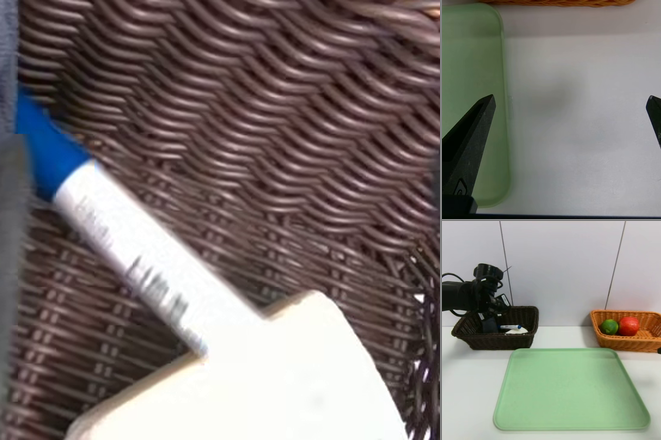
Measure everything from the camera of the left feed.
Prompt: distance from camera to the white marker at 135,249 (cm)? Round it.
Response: 21

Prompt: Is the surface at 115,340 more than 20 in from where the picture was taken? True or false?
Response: false

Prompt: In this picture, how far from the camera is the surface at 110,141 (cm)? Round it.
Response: 25

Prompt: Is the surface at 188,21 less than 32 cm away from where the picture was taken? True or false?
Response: true

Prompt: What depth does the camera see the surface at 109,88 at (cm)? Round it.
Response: 22

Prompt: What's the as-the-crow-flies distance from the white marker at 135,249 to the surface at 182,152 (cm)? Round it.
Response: 5

